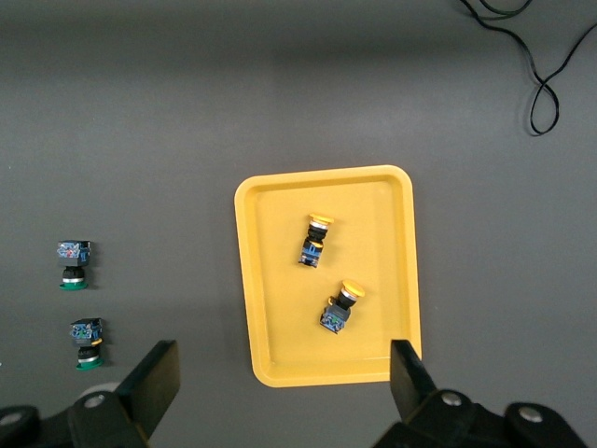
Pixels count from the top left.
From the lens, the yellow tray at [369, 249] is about 56.9 centimetres away.
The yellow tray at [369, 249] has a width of 26.4 centimetres.
